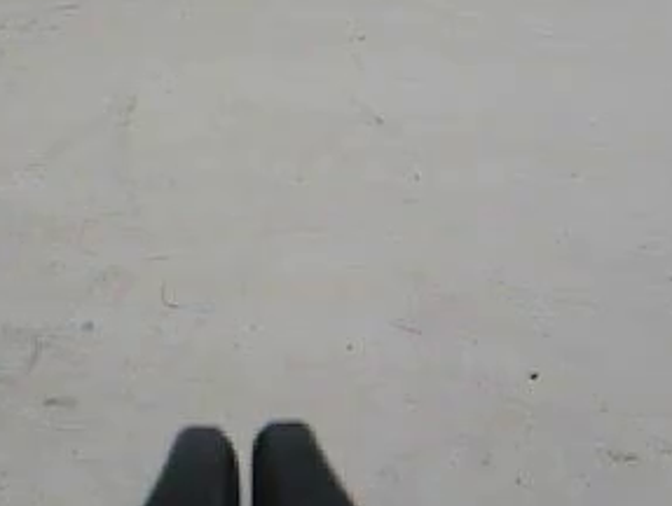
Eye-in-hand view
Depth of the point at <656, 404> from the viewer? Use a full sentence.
The range from the camera to the point at <656, 404> is 35.9 cm.
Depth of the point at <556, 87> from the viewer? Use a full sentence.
The range from the camera to the point at <556, 87> is 50.4 cm.
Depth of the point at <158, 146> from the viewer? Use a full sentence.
The range from the camera to the point at <158, 146> is 47.9 cm.
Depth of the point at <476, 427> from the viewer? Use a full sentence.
The range from the camera to the point at <476, 427> is 35.3 cm.
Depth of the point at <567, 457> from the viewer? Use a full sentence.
The range from the camera to the point at <567, 457> is 34.4 cm.
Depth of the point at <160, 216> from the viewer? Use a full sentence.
The range from the camera to the point at <160, 216> is 44.1 cm.
